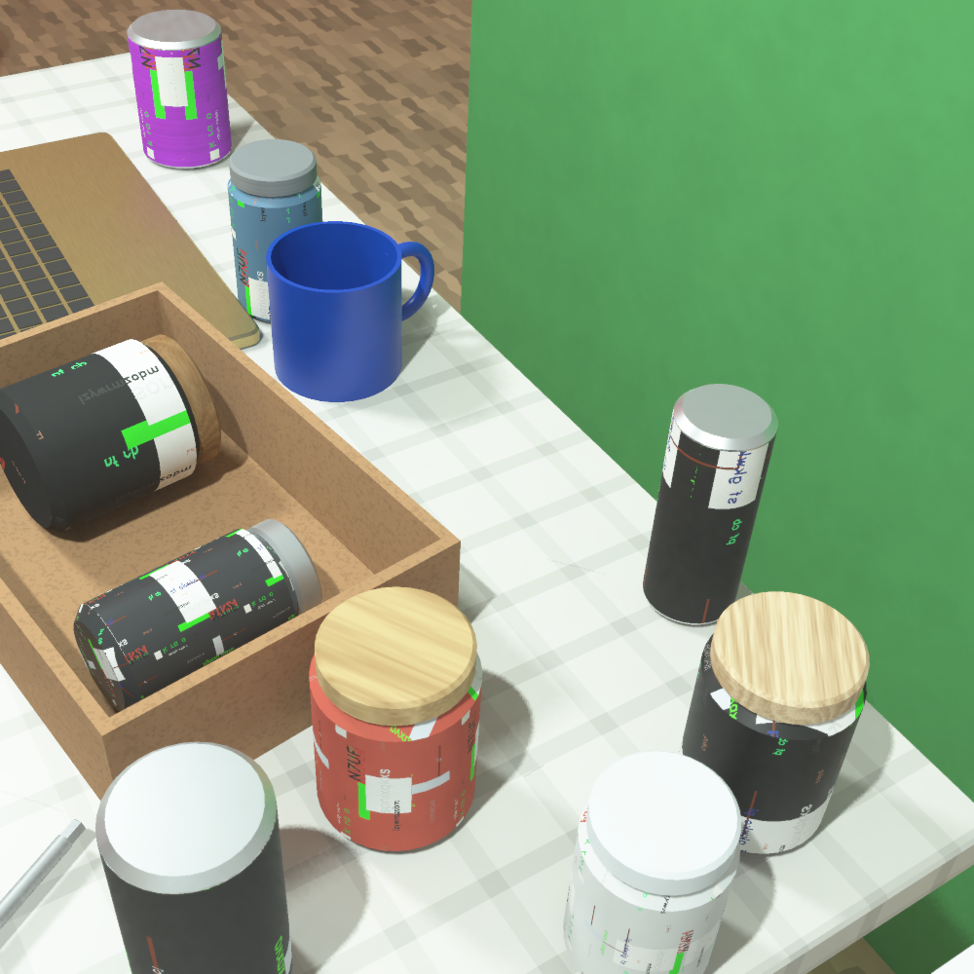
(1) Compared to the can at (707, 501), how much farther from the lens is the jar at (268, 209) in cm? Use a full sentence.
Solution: The camera's distance to the jar at (268, 209) is greater than its distance to the can at (707, 501) by 20.1 cm.
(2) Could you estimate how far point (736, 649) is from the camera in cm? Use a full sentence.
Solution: Point (736, 649) sits 56.9 cm from the camera.
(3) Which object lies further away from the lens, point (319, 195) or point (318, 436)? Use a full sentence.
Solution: Comparing point (319, 195) with point (318, 436), the object at greater depth is point (319, 195).
